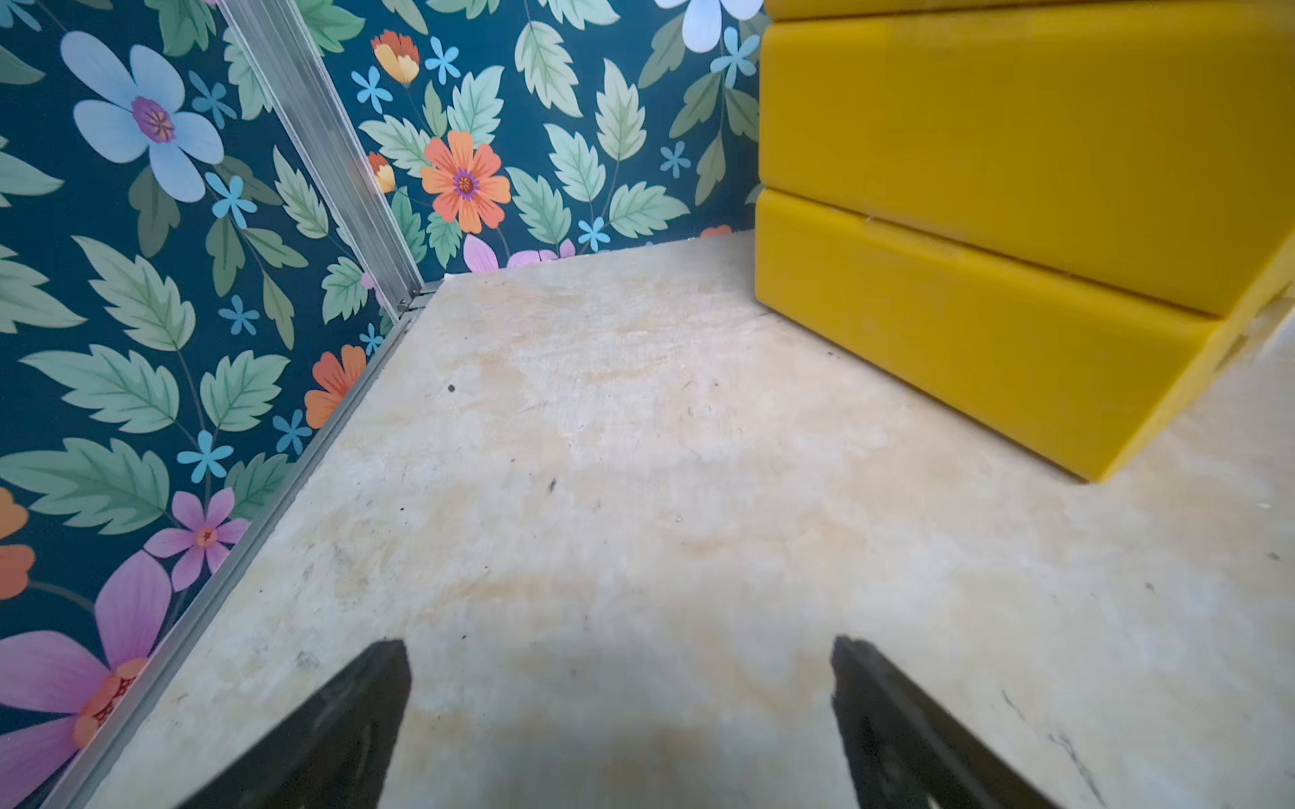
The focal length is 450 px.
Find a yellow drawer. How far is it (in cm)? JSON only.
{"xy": [1068, 361], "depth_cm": 17.8}
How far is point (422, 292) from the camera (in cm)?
49.3
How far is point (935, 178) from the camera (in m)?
0.193
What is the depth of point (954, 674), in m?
0.153
